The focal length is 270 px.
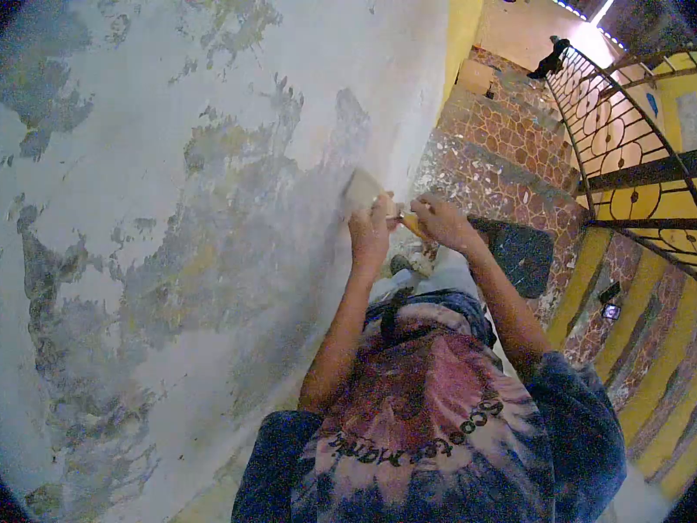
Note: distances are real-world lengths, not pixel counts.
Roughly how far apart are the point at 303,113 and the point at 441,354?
0.32 meters

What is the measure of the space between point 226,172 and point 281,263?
15.9 centimetres

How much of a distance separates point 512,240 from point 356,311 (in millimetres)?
1197

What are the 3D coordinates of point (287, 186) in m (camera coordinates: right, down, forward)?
(-0.059, -0.072, 0.246)

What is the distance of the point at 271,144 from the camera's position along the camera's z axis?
191mm

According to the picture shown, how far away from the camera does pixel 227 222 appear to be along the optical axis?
18.3 centimetres

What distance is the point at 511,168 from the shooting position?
49.12 inches

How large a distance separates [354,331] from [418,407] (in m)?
0.17

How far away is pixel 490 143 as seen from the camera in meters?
1.32

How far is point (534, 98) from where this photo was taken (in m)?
1.76

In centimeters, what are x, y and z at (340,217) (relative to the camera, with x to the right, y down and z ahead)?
(-1.2, -7.0, 42.3)

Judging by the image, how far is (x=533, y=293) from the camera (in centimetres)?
121.5

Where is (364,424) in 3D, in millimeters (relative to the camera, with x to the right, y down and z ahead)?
(17, 167, 237)

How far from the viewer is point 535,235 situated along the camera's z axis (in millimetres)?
1186

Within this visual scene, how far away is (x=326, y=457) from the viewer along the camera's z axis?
0.673ft

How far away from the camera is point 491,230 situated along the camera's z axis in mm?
1236
